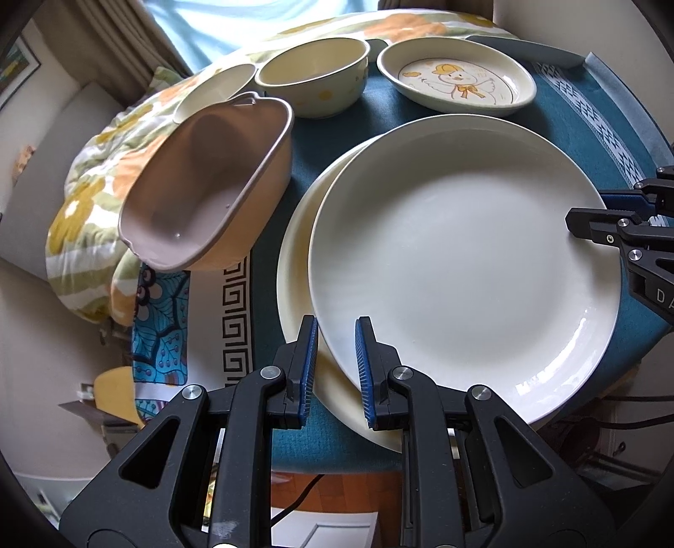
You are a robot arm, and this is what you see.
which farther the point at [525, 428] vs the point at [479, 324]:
the point at [479, 324]
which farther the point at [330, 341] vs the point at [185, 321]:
the point at [185, 321]
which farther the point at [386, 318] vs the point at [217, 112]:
the point at [217, 112]
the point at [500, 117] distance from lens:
17.6 cm
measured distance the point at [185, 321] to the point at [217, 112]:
18.7 cm
